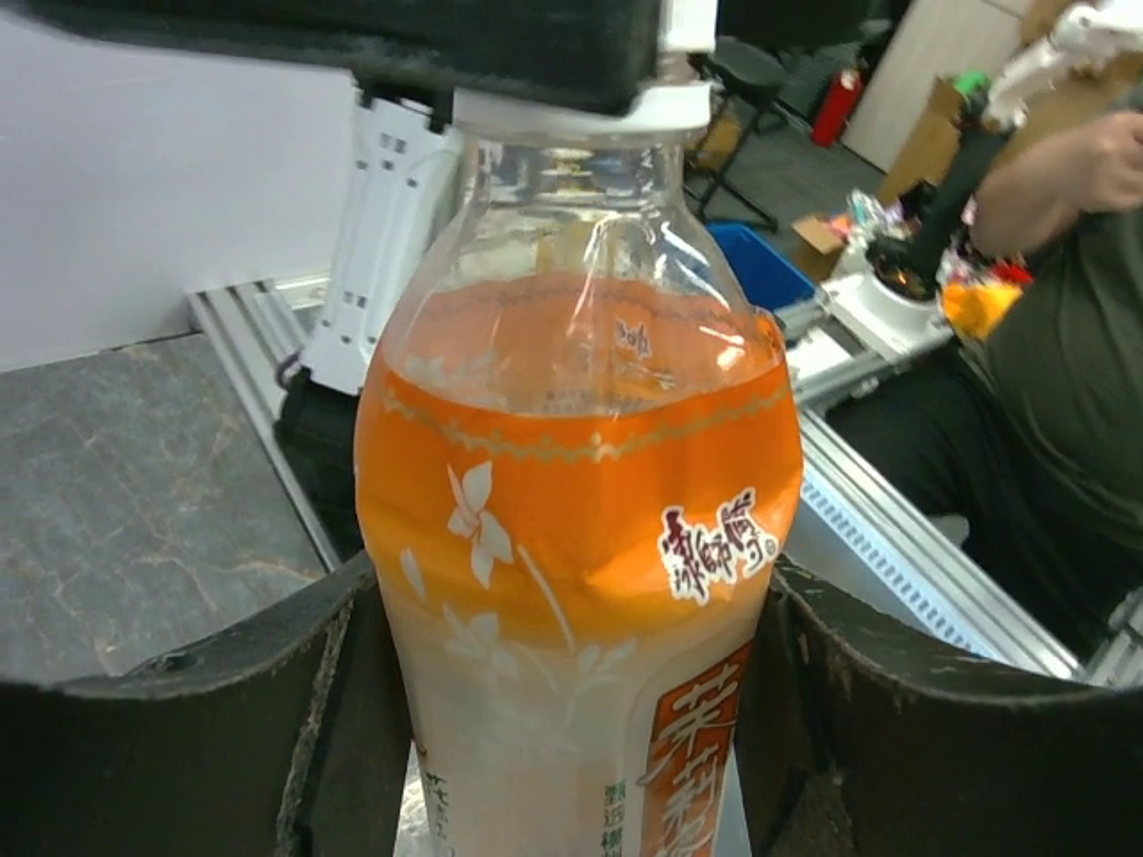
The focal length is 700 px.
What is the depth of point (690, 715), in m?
0.102
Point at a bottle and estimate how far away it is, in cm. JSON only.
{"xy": [581, 445], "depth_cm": 8.2}
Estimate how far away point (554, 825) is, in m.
0.107
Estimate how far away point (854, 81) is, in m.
3.540
